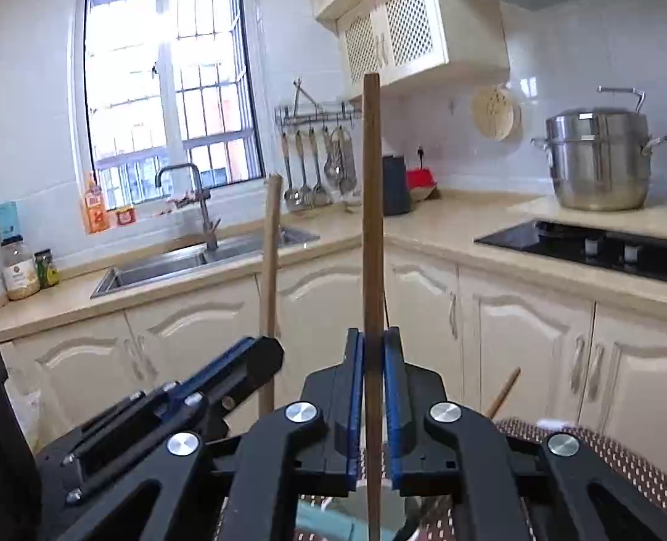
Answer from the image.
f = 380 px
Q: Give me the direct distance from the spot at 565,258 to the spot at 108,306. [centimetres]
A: 120.4 cm
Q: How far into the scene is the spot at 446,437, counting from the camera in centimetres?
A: 7.1 cm
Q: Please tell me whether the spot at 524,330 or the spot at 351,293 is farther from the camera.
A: the spot at 351,293
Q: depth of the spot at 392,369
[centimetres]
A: 9.7 cm
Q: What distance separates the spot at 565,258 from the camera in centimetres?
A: 71.6 cm
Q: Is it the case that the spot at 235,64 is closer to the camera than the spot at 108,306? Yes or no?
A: no
